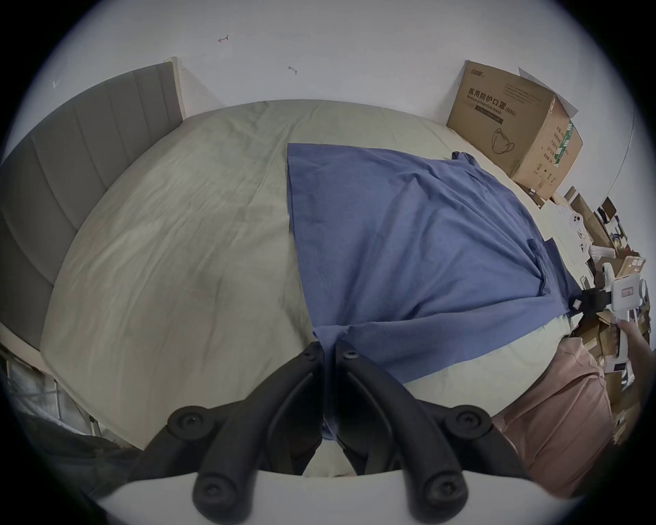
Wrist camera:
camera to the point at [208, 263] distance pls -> Approx. 7.5 inches.
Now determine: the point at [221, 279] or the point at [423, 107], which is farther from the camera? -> The point at [423, 107].
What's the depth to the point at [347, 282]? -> Approx. 7.3 inches.
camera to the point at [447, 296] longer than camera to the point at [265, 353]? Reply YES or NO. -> YES.
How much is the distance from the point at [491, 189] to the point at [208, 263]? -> Approx. 23.1 inches.
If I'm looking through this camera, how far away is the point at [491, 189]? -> Approx. 13.6 inches.
